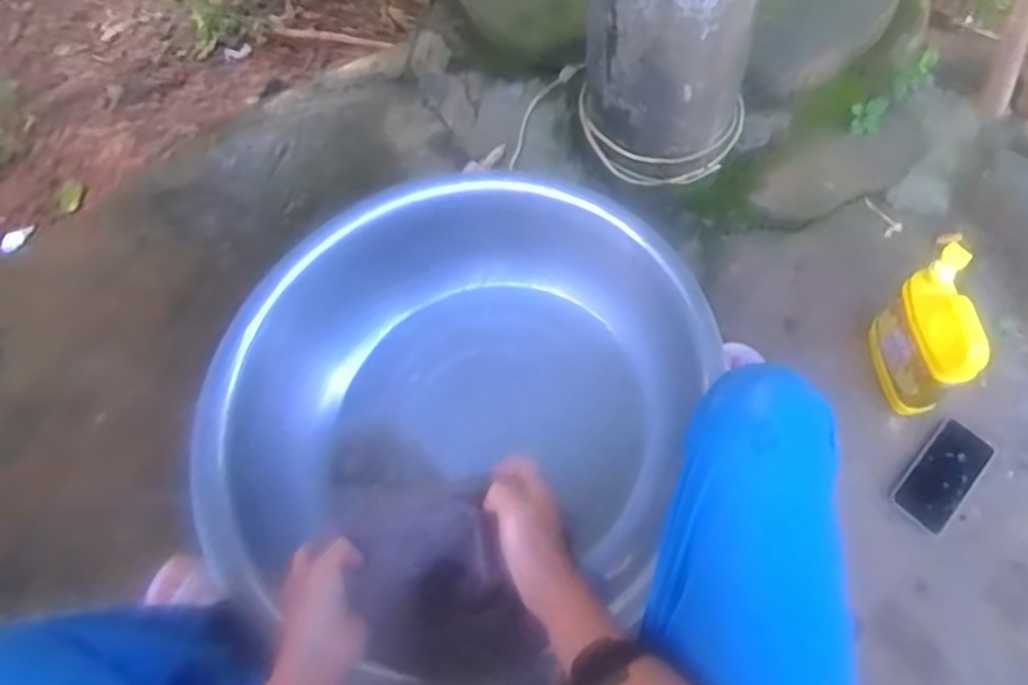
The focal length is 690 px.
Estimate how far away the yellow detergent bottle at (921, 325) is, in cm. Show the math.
Opposite edges: (942, 238), (942, 396)
Real size parallel to the image plane ≈ 21.0 cm
Apparent size = 396 - 238 = 158 px
Depth = focal length * real size / apparent size = 690 * 21.0 / 158 = 91.7 cm
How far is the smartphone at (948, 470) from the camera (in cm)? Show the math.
Opposite edges: (970, 430), (910, 519)
Real size parallel to the image plane ≈ 14.6 cm
Apparent size = sqrt((970 - 910)^2 + (519 - 430)^2) = 107 px
Depth = focal length * real size / apparent size = 690 * 14.6 / 107 = 94.1 cm
